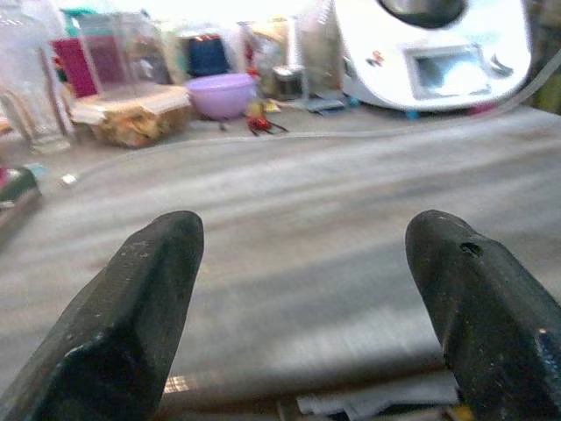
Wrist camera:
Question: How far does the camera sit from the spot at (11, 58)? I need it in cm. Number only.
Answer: 50.1

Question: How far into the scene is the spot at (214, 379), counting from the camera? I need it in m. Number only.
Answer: 0.184

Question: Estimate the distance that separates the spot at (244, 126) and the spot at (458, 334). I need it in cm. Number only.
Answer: 53.2

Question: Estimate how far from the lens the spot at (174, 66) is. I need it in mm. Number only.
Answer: 709

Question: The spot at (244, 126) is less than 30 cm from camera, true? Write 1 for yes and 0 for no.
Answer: 0

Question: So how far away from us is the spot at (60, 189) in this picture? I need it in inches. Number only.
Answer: 16.4

